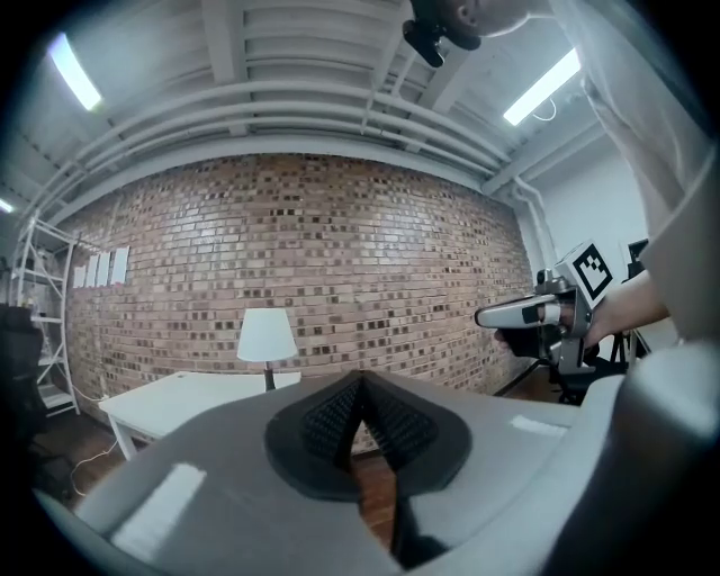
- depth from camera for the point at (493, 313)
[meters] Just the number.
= 0.177
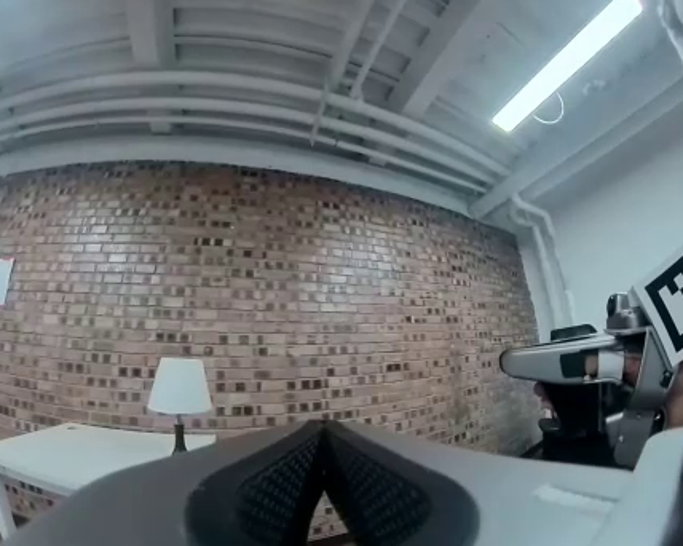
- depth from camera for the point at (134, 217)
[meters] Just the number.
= 1.116
